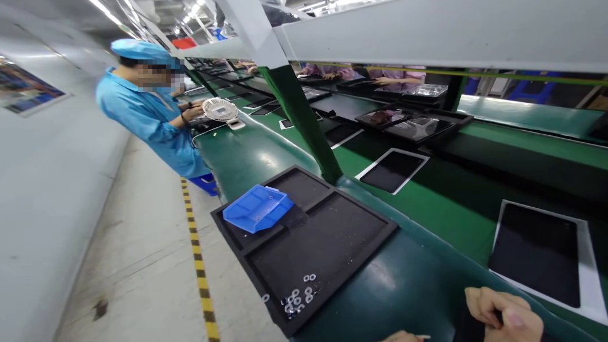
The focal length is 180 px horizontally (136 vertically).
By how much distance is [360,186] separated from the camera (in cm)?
51.1

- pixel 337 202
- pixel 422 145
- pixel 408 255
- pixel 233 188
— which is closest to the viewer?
pixel 408 255

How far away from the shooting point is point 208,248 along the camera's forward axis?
5.176 ft

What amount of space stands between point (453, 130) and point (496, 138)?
0.489ft

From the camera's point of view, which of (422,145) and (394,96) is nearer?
(422,145)

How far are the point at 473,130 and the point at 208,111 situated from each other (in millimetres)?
1317

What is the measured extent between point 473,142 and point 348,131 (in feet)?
1.688

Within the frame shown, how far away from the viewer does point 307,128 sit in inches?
15.41

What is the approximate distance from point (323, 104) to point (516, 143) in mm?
1150

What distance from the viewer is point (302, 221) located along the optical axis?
49.6 centimetres

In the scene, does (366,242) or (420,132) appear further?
(420,132)

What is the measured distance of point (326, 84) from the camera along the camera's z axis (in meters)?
1.652

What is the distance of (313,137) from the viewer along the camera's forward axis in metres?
0.420

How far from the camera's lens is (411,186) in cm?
45.1

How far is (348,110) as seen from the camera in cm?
107.2

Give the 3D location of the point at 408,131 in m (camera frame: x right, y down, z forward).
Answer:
(0.385, -0.199, 0.591)

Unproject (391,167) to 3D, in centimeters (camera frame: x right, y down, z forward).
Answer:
(27.6, -1.4, 53.1)

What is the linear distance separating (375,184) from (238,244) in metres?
0.395

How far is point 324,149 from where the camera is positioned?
45.6cm

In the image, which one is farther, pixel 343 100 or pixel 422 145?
pixel 343 100

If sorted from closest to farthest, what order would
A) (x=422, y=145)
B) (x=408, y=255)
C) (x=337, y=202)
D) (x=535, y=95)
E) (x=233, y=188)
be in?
(x=408, y=255)
(x=337, y=202)
(x=422, y=145)
(x=233, y=188)
(x=535, y=95)

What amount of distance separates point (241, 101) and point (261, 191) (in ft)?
4.824

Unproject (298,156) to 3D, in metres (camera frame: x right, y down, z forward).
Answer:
(-0.017, -0.081, 0.770)
